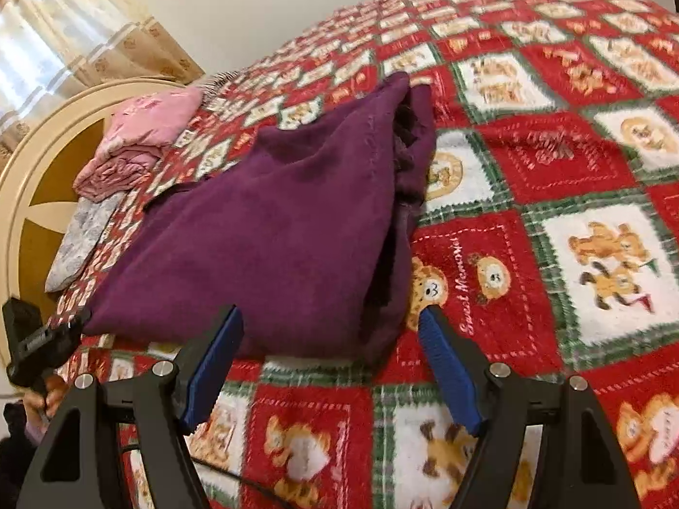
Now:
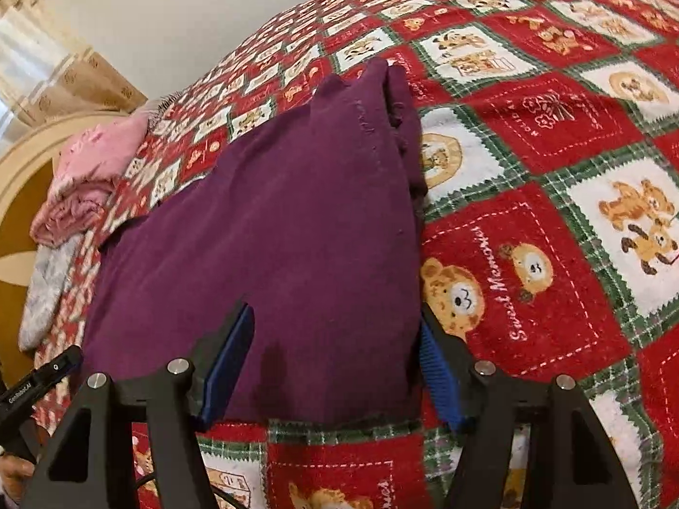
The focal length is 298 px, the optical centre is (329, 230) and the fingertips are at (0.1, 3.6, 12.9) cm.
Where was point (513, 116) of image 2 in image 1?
[516, 149]
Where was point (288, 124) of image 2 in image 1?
[316, 127]
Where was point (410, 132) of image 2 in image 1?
[422, 149]
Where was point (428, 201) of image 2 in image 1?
[424, 210]
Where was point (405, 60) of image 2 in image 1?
[440, 81]
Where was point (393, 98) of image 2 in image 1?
[416, 116]
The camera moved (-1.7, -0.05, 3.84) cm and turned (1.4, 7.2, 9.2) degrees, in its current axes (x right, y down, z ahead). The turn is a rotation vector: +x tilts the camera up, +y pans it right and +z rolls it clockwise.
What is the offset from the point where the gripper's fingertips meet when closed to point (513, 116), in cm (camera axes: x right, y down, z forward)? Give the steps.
Same point in image 1: (516, 149)
Lens distortion: too large to triangulate
Depth ≈ 14.9 cm
Right of the camera ≈ 11.4 cm
Down from the camera ≈ -7.0 cm
From the fingertips = (right, down, depth) - fingertips = (11.4, -7.0, 14.9) - (0.1, 3.6, 12.9) = (11.3, -10.6, 2.0) cm
Between the fingers? no
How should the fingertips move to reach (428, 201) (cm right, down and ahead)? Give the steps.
Same point in image 1: (424, 210)
Lens distortion: small
With the camera's turn undone = (424, 210) rotated by (-1.4, -7.2, -9.2) degrees = (381, 206)
Shift in x = 381 - 428 = -47 px
Pixels from centre = 381 - 329 = 52 px
Depth = (focal length * move right - pixels from centre * move ahead) / shift = (298 * (-1.7) - 52 * 3.84) / (-47) = (-506.6 - 199.68) / (-47) = -706.28 / (-47) = 15.0 cm
Right of the camera ≈ 5.2 cm
Down from the camera ≈ -1.5 cm
From the fingertips = (right, down, depth) - fingertips = (5.2, -1.5, 15.0) - (0.1, 3.6, 12.9) = (5.1, -5.1, 2.1) cm
Between the fingers? no
